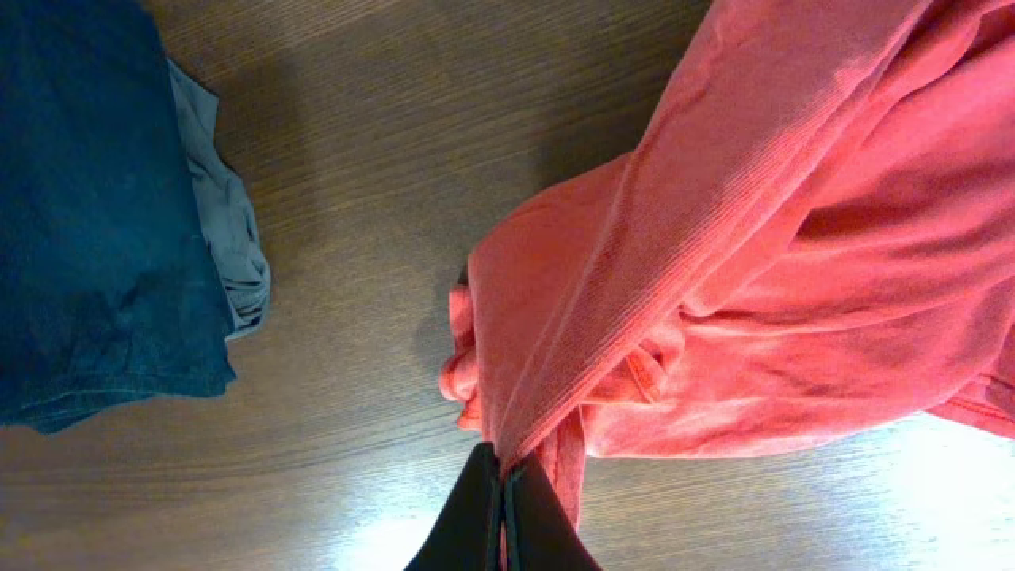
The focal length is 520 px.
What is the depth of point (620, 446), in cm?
32.0
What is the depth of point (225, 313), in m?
0.295
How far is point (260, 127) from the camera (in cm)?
32.9
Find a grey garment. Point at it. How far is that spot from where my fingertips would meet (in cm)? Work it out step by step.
Where the fingertips would meet: at (503, 469), depth ≈ 9.5 cm
Grey garment: at (219, 192), depth ≈ 31.3 cm
Ahead = object depth - fingertip depth = 31.3 - 9.5 = 21.8 cm
Right of the fingertips ≈ -17.6 cm
Down from the fingertips ≈ -9.2 cm
Straight-line distance = sqrt(ahead^2 + right^2 + down^2) = sqrt(21.8^2 + (-17.6)^2 + (-9.2)^2) = 29.5 cm
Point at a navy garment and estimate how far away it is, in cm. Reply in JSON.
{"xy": [114, 308], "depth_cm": 29.9}
